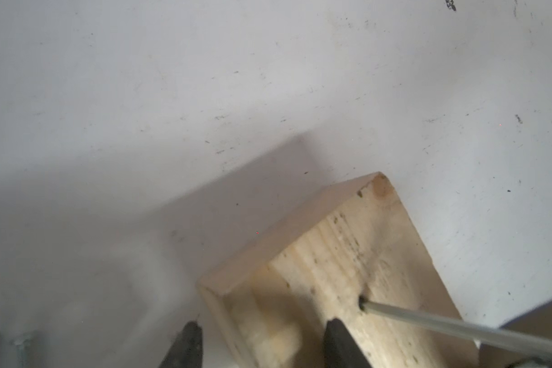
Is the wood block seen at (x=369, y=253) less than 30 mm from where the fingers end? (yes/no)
No.
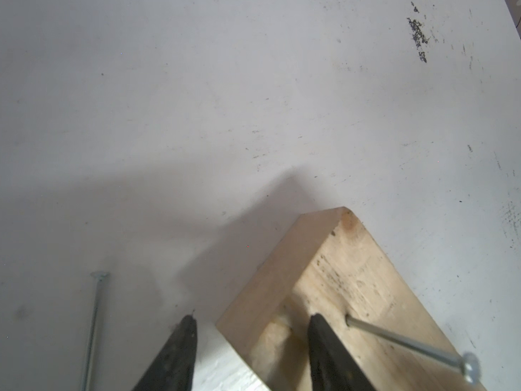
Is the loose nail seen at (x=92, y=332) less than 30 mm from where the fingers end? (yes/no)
No.
